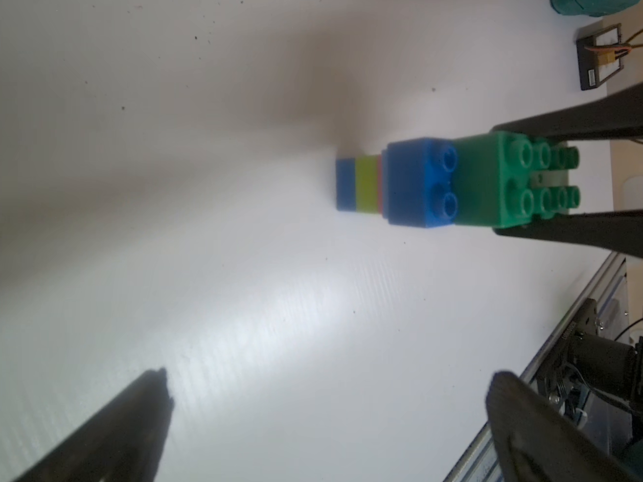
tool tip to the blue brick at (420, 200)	8.1 cm.
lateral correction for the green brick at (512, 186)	Right.
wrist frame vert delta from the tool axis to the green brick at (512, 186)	3.4 cm up.
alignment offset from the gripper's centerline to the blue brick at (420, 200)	4.0 cm right, 2.3 cm up.
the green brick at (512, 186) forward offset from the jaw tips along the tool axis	5.7 cm.
